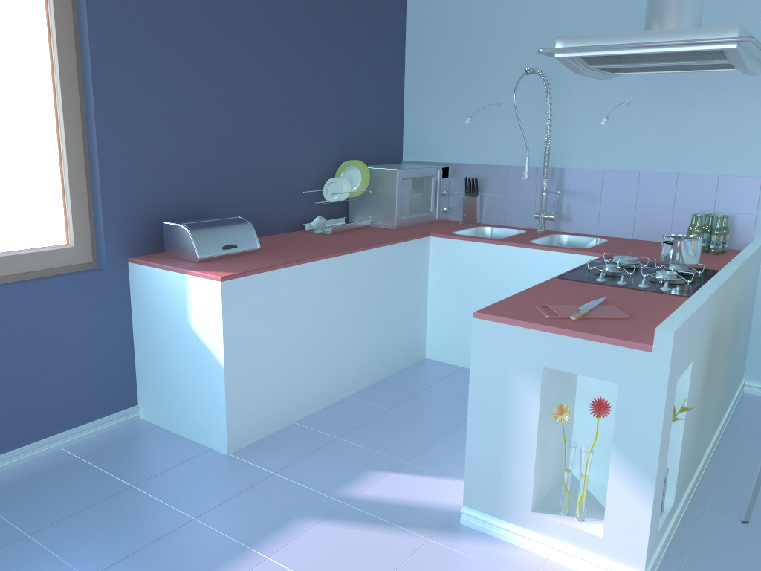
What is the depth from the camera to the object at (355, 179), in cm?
384.1
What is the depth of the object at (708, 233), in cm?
328.1
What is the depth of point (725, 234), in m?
3.243
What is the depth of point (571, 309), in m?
2.122
